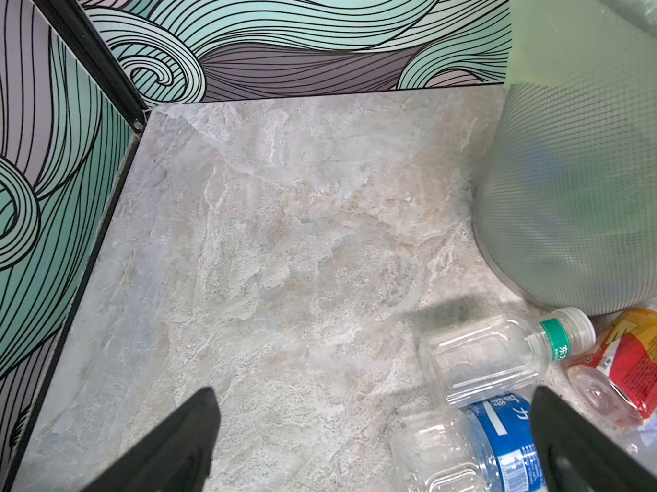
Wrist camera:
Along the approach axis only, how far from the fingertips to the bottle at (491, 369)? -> 145 mm
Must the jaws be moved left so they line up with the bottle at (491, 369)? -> no
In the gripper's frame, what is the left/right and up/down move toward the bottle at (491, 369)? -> 109 mm right; 173 mm down
